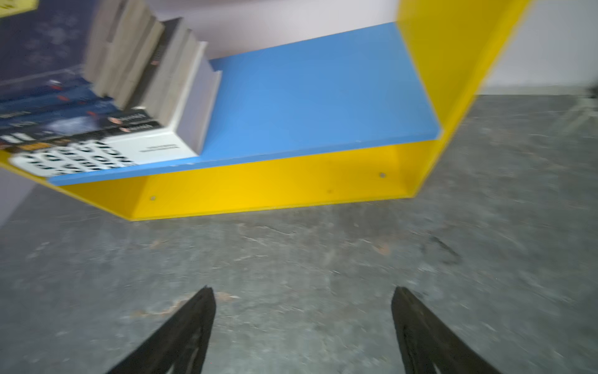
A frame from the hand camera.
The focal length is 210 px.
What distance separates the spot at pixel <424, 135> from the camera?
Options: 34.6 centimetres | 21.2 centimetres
21.2 centimetres
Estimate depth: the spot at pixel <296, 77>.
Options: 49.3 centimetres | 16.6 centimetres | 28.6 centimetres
28.6 centimetres
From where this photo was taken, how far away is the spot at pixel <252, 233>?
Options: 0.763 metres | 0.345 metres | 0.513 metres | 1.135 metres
0.345 metres
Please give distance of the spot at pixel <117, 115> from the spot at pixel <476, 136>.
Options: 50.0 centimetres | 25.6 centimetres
50.0 centimetres
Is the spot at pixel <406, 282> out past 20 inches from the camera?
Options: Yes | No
No
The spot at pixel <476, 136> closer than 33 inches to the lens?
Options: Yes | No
Yes
